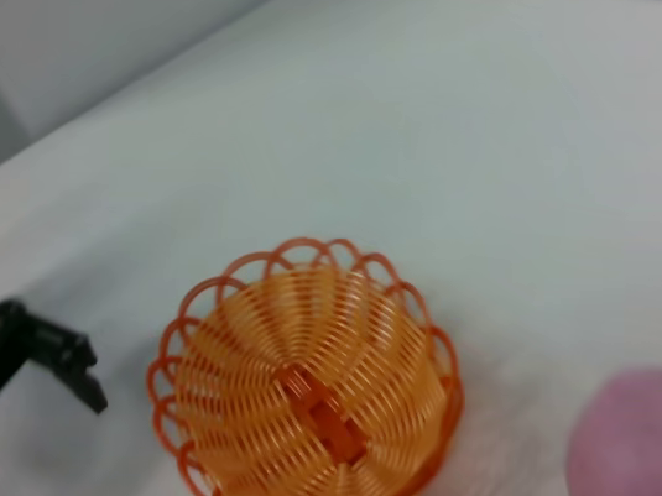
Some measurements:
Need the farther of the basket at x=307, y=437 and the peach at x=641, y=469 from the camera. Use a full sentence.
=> When the basket at x=307, y=437 and the peach at x=641, y=469 are compared by camera distance, the farther is the basket.
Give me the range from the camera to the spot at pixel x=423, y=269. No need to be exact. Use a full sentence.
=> Relative to the camera, the spot at pixel x=423, y=269 sits at a depth of 40 centimeters.
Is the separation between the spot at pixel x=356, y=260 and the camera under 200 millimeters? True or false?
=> False.
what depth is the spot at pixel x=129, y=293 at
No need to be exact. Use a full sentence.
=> The spot at pixel x=129, y=293 is at a depth of 50 centimeters.
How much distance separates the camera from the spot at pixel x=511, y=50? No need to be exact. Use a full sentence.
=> Measured from the camera, the spot at pixel x=511, y=50 is 56 centimeters away.
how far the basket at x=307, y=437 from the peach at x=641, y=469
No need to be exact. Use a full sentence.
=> Going straight from the basket at x=307, y=437 to the peach at x=641, y=469 covers 16 centimeters.
